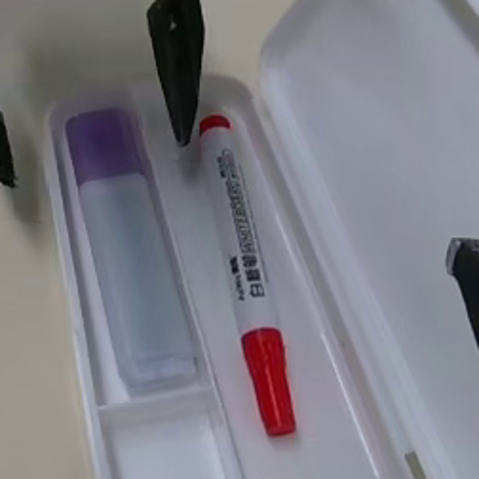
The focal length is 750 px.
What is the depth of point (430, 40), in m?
0.23
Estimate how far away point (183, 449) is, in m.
0.23
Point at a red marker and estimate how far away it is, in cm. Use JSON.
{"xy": [238, 232], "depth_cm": 26.8}
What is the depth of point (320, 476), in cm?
22.3
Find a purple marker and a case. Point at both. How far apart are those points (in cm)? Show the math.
Purple marker: at (135, 274), depth ≈ 26.4 cm
Case: at (411, 132), depth ≈ 23.6 cm
Difference across the image ≈ 9.9 cm
Depth difference = 26.4 - 23.6 = 2.8 cm
Straight-line distance = √(difference across the image² + depth difference²) = √(9.9² + 2.8²) = 10.3 cm
